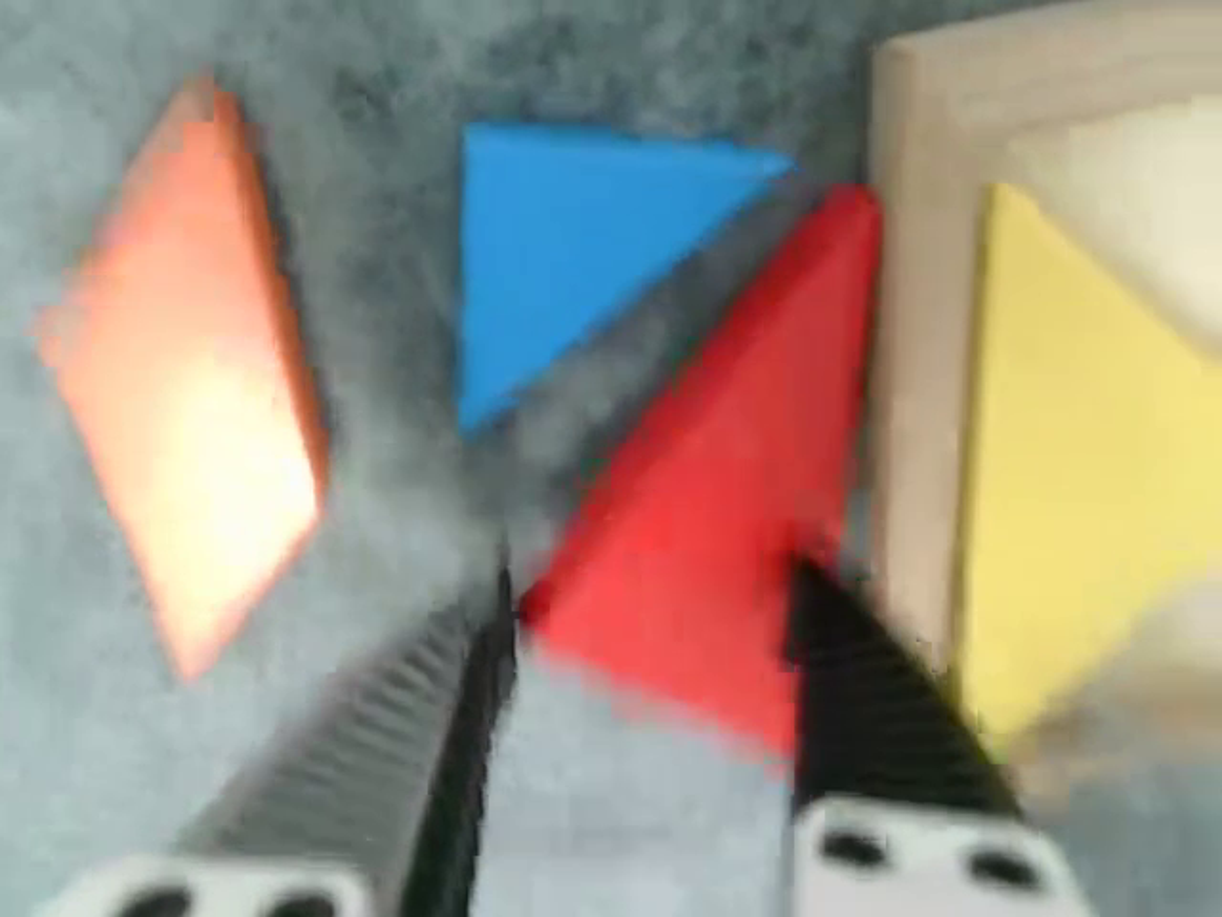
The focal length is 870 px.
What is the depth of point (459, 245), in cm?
12.4
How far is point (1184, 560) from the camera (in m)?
0.141
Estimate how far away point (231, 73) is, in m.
0.109
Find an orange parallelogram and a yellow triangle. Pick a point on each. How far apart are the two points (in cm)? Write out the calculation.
Orange parallelogram: at (172, 344), depth ≈ 11.9 cm
Yellow triangle: at (1093, 507), depth ≈ 13.3 cm
Gap across the image ≈ 13.6 cm
Depth gap = 13.3 − 11.9 = 1.4 cm
Total distance = √(gap across the image² + depth gap²) = √(13.6² + 1.4²) = 13.7 cm
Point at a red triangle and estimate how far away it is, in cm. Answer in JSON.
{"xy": [663, 587], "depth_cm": 12.9}
